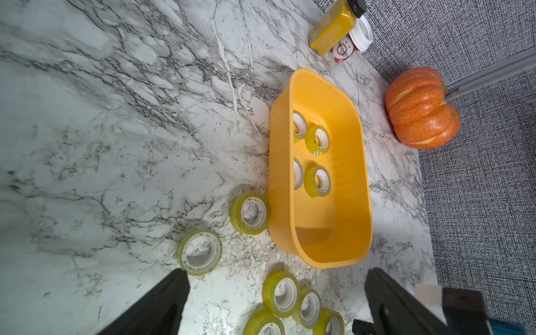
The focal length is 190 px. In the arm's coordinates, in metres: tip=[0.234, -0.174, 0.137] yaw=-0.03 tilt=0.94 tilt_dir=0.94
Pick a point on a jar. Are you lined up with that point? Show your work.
Jar: at (356, 42)
Going straight down, the gripper lands at: (199, 250)
Gap right in the picture ≈ 0.247 m
Gap up in the picture ≈ 0.347 m
Picture right, in the arm's axes = (cos(yaw), sin(yaw)) = (cos(-0.03), sin(-0.03)) = (1.000, -0.030)
Picture up, in the arm's axes = (-sin(yaw), cos(yaw)) = (0.030, 1.000)
Move = gap right · picture right + gap up · picture up = 0.247 · (1.000, -0.030) + 0.347 · (0.030, 1.000) = (0.257, 0.340) m
Target = tip + move = (0.234, -0.174) + (0.257, 0.340) = (0.491, 0.166) m
Length of the move = √(0.257² + 0.340²) = 0.426 m
Lined up (within 0.02 m)? 0.426 ≥ 0.02, so no
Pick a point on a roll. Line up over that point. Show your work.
Roll: at (250, 207)
Going straight down, the gripper lands at: (199, 250)
Gap right in the picture ≈ 0.057 m
Gap up in the picture ≈ 0.043 m
Picture right, in the arm's axes = (cos(yaw), sin(yaw)) = (cos(-0.03), sin(-0.03)) = (1.000, -0.030)
Picture up, in the arm's axes = (-sin(yaw), cos(yaw)) = (0.030, 1.000)
Move = gap right · picture right + gap up · picture up = 0.057 · (1.000, -0.030) + 0.043 · (0.030, 1.000) = (0.058, 0.041) m
Target = tip + move = (0.234, -0.174) + (0.058, 0.041) = (0.292, -0.133) m
Length of the move = √(0.058² + 0.041²) = 0.071 m
Already lined up (within 0.02 m)? 0.071 ≥ 0.02, so no
